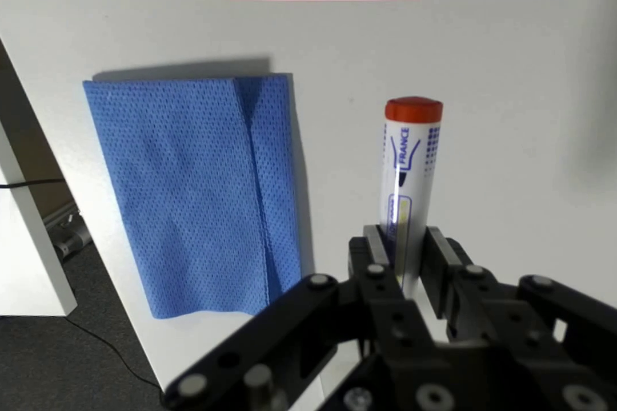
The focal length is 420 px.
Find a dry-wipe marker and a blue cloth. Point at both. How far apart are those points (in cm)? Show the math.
Dry-wipe marker: pixel (413, 113), depth ~ 13.5 cm
Blue cloth: pixel (195, 133), depth ~ 27.4 cm
Gap in the image plane ~ 11.7 cm
Depth gap = 27.4 - 13.5 = 13.9 cm
Total distance = sqrt(gap in the image plane**2 + depth gap**2) = sqrt(11.7**2 + 13.9**2) = 18.2 cm
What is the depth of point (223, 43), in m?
0.259
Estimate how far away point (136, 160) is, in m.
0.284
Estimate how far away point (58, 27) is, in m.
0.263
